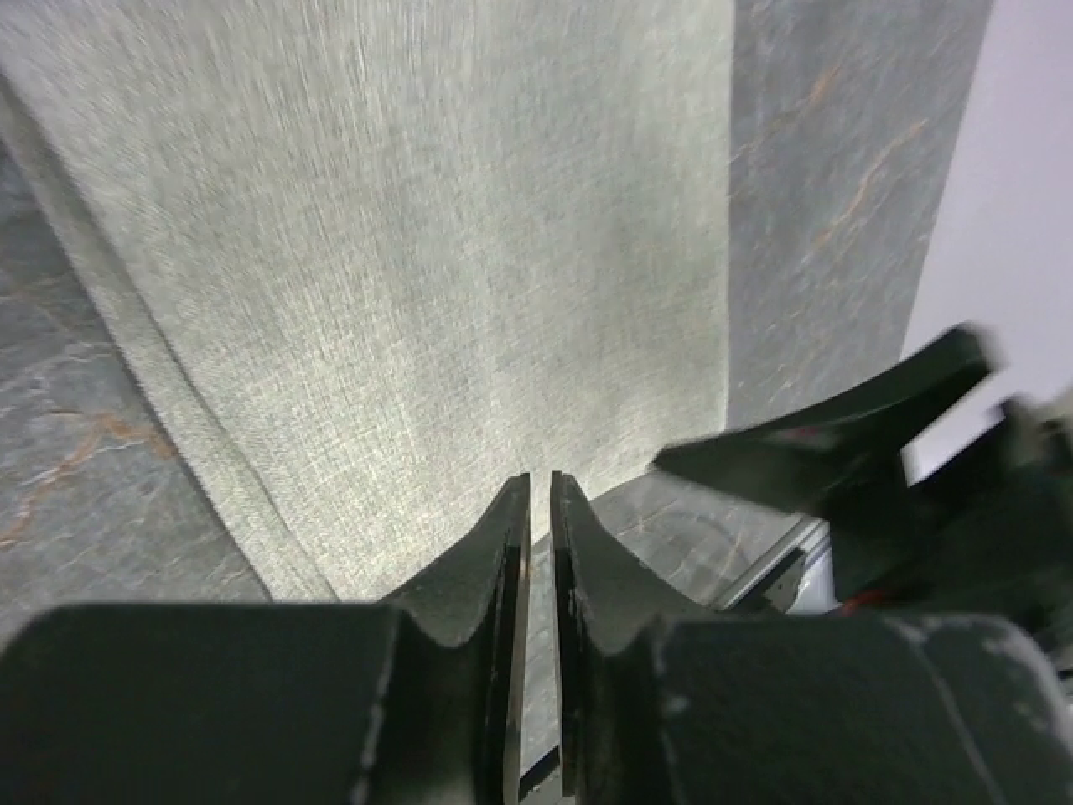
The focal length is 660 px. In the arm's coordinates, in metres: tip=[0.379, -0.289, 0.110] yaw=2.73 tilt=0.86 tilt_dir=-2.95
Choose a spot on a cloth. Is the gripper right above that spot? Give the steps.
Cloth: at (396, 250)
Spot straight below the gripper: (333, 373)
Error right in the image ≈ 0.027 m
Error up in the image ≈ 0.036 m
Image right, in the arm's axes = (cos(yaw), sin(yaw)) = (cos(2.73), sin(2.73)) = (-0.916, 0.400)
Image up, in the arm's axes = (-sin(yaw), cos(yaw)) = (-0.400, -0.916)
Move = error right · image right + error up · image up = 0.027 · (-0.916, 0.400) + 0.036 · (-0.400, -0.916) = (-0.039, -0.022) m
Goal = tip + move = (0.379, -0.289) + (-0.039, -0.022) = (0.340, -0.311) m
Distance to move = √((-0.039)² + (-0.022)²) = 0.045 m
Lined up (within 0.02 m)? 0.045 ≥ 0.02, so no
